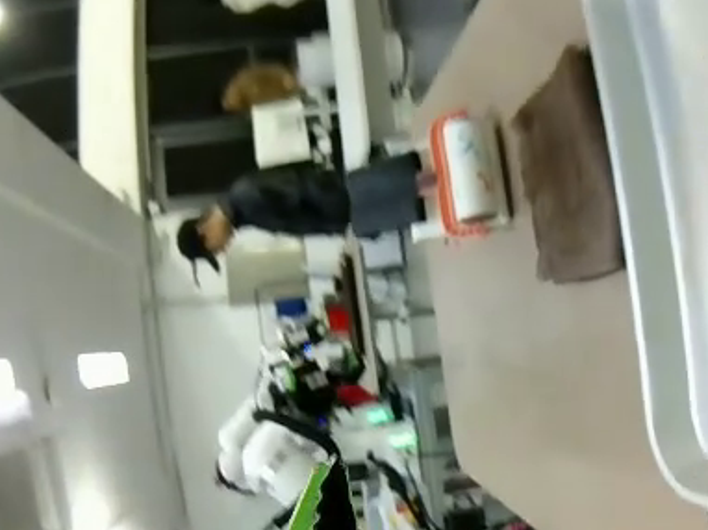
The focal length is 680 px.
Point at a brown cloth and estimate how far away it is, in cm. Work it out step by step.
Location: (558, 126)
Endpoints: (550, 78), (584, 279)
Size in the image = sqrt((584 - 550)**2 + (279 - 78)**2) = 204 px
Physical size ~ 16.6 cm
Depth = focal length * physical size / size in the image = 680 * 16.6 / 204 = 55.3 cm
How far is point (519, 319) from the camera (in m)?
0.70
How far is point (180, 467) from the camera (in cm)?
544.3
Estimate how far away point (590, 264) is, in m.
0.50
